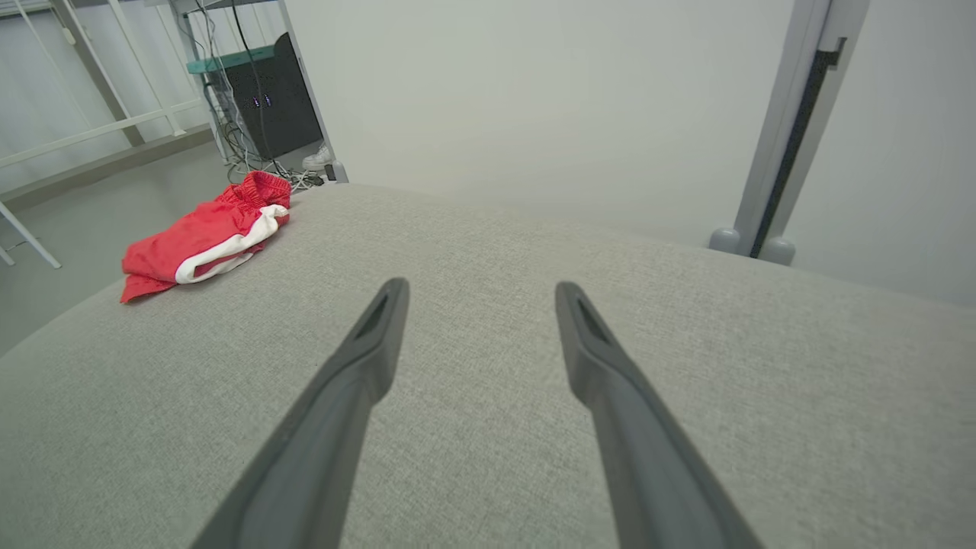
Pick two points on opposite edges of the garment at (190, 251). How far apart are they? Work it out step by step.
Real size ≈ 22.3 cm
Edges: (123, 292), (290, 191)
Apparent size = √((290 - 123)² + (292 - 191)²) = 195 px
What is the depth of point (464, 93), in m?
0.70
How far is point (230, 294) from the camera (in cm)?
34.4
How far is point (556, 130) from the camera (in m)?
0.64
